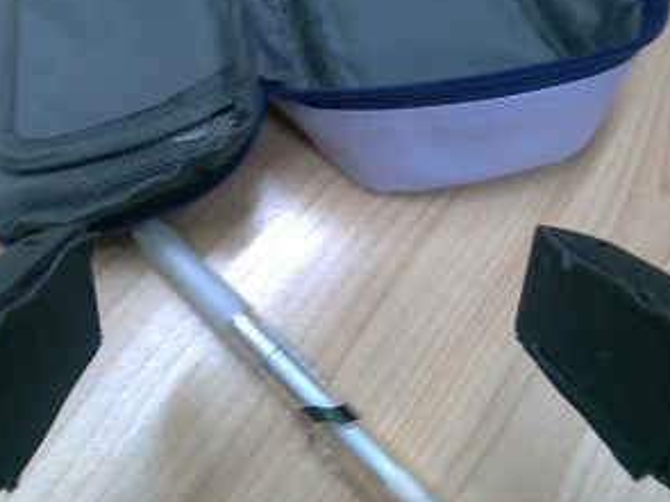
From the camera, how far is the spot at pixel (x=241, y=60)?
0.143 metres.

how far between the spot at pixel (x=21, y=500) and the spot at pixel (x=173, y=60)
0.131 metres.

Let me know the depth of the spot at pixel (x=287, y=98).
0.152 metres.

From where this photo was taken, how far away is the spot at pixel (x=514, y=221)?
0.174 metres.

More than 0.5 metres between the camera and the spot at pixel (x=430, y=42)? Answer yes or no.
No.

